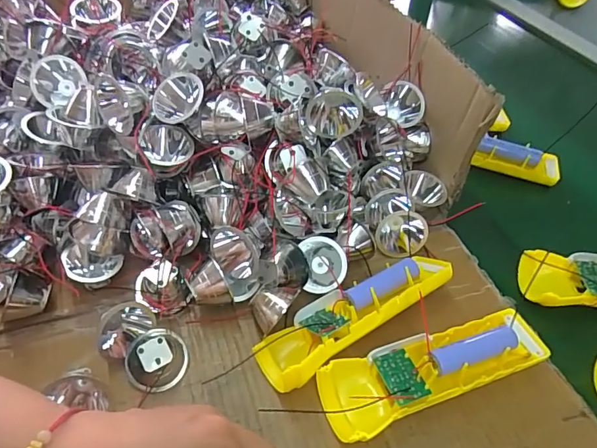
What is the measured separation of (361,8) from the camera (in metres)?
0.488

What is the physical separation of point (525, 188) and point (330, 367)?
300 millimetres

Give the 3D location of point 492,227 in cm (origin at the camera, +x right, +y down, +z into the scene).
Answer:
(19.3, 0.3, 44.3)

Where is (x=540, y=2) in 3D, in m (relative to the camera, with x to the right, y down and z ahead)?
(0.386, -0.354, 0.717)

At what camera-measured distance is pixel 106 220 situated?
313 mm

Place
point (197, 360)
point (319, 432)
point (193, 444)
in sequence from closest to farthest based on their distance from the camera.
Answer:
point (193, 444)
point (319, 432)
point (197, 360)

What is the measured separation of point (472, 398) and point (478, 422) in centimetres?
1.5

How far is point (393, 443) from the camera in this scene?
28.1 centimetres

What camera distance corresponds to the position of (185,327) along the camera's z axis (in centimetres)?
33.2

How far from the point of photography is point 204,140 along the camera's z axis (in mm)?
356

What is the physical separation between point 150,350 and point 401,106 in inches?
11.61

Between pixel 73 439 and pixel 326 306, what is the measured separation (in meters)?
0.184

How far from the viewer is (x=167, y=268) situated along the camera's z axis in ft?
1.058

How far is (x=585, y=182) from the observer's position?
468 millimetres

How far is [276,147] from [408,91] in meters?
0.133

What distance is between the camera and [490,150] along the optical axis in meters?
0.455

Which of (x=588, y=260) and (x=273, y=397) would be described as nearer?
(x=273, y=397)

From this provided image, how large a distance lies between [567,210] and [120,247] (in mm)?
421

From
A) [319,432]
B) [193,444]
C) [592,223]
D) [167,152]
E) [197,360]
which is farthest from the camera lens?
[592,223]

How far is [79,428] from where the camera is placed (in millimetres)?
201

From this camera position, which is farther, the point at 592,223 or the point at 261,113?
the point at 592,223

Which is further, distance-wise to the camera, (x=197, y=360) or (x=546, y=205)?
(x=546, y=205)

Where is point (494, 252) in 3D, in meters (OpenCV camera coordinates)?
(0.193, 0.028, 0.436)
